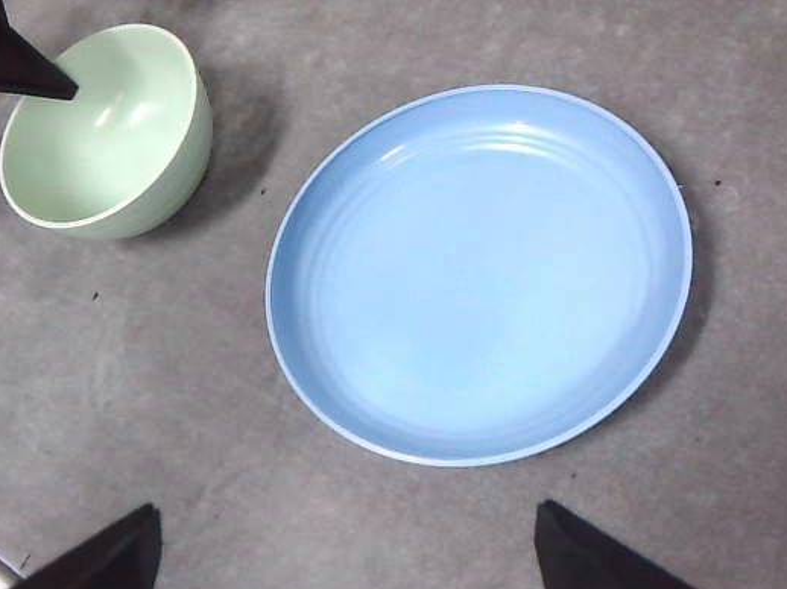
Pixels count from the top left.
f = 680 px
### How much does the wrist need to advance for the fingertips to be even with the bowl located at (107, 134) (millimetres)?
373 millimetres ahead.

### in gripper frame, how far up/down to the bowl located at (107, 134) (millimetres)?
The gripper should go 47 millimetres up.

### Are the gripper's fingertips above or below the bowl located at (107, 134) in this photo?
In the photo, the gripper's fingertips are below the bowl located at (107, 134).

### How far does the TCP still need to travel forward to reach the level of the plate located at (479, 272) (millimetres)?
The plate located at (479, 272): 234 millimetres.

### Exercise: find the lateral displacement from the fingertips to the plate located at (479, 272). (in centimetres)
Looks like 7 centimetres right.

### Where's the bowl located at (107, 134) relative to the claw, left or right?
Left for the bowl located at (107, 134).

